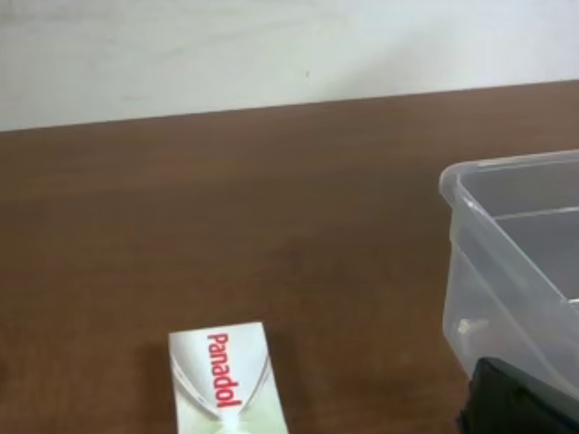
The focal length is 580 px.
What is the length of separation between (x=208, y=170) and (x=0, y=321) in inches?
8.77

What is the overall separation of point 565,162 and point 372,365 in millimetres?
144

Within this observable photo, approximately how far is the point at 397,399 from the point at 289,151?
27.7 cm

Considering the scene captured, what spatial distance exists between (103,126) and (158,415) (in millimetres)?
367

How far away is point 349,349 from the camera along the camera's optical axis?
33.3cm

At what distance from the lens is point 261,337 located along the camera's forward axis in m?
0.296

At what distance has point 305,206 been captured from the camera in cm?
45.5

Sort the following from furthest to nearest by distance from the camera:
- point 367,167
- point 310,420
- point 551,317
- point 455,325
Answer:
point 367,167
point 455,325
point 310,420
point 551,317

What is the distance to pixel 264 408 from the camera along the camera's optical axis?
261 millimetres

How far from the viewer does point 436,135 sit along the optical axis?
56.4 centimetres

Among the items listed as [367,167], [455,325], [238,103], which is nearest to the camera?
[455,325]

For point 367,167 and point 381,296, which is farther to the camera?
point 367,167

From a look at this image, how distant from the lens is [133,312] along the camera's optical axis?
0.350 metres

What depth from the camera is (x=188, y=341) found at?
0.966 ft

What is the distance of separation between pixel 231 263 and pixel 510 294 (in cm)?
18.9

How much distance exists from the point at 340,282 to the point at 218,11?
316 millimetres

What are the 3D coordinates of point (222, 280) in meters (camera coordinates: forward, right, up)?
(0.378, -0.045, -0.042)

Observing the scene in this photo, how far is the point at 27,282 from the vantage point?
0.367 meters

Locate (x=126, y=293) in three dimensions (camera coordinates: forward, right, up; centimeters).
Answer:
(36.3, -10.5, -4.9)

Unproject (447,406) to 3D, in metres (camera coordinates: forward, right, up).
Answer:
(0.305, 0.076, -0.093)

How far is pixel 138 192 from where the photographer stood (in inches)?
18.37

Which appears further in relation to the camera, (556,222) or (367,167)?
(367,167)

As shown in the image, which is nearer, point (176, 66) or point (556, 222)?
point (556, 222)
